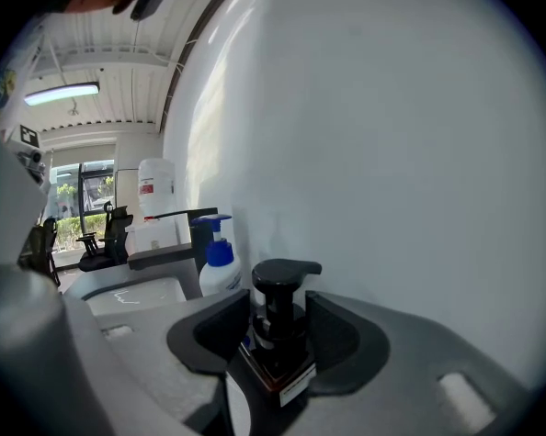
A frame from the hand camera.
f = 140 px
The distance from the camera to the dark bottle at (x=278, y=330) is 0.093 m.
Between the surface at (x=277, y=155) and the surface at (x=377, y=264), the more distant from the lens is the surface at (x=277, y=155).
The segment joining the dark bottle at (x=278, y=330) and the surface at (x=377, y=264) has a length of 0.096 m.
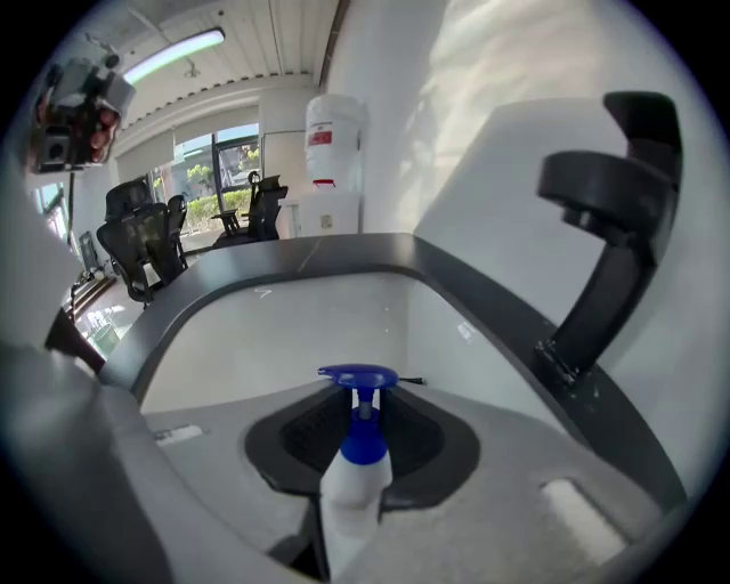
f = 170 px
The distance from the camera to the surface at (x=387, y=149) is 0.469 m.
Between the surface at (x=391, y=209) and the surface at (x=317, y=270), the more distant from the lens is the surface at (x=391, y=209).
The segment joining the surface at (x=483, y=215) and the surface at (x=473, y=275) has a length of 0.097 m.
